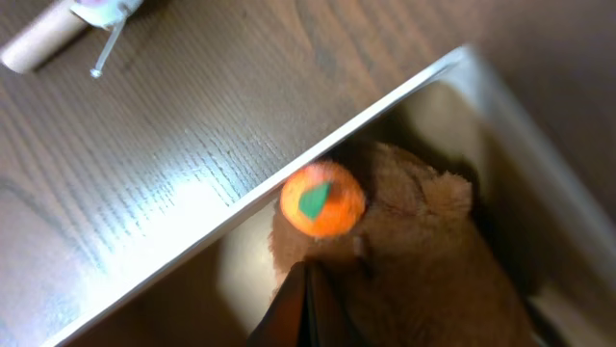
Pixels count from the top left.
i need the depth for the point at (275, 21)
I'd say 174 mm.

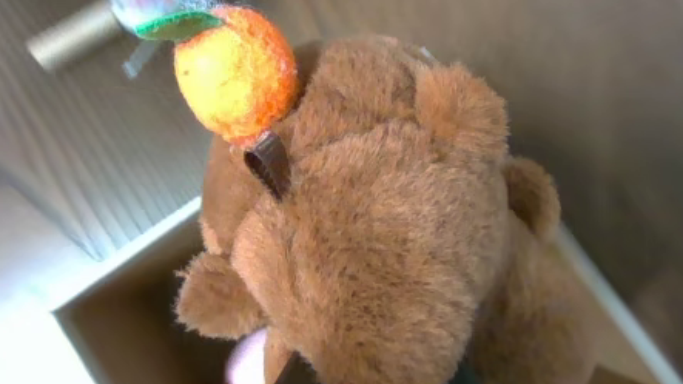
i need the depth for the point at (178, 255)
I'd say 252 mm.

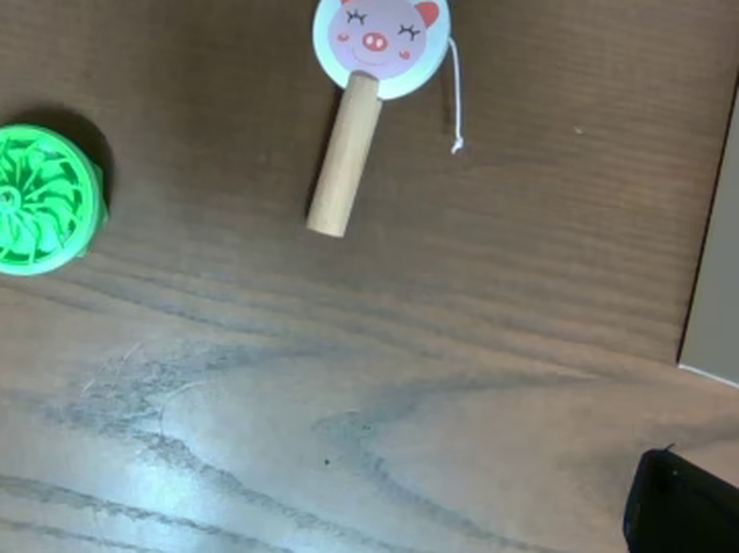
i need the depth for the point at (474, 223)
I'd say 270 mm.

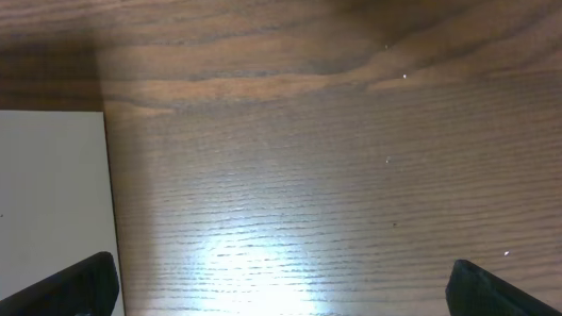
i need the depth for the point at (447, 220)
I'd say 232 mm.

